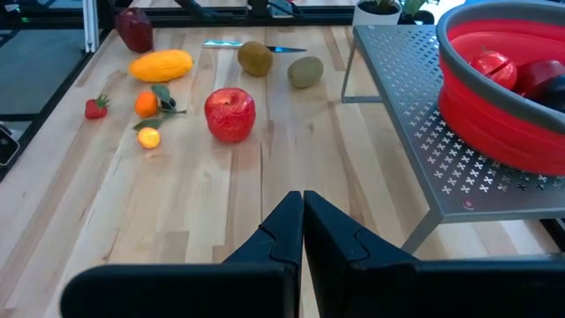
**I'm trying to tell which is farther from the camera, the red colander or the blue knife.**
blue knife

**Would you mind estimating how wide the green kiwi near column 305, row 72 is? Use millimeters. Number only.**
65

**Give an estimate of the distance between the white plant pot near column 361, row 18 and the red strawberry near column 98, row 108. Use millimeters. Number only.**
529

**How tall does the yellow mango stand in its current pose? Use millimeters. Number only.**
44

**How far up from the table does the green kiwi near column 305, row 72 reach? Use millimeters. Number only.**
44

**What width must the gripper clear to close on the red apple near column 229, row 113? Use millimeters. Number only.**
69

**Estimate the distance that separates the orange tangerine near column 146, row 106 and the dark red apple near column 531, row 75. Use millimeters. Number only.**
497

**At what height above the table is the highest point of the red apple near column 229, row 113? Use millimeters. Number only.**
70

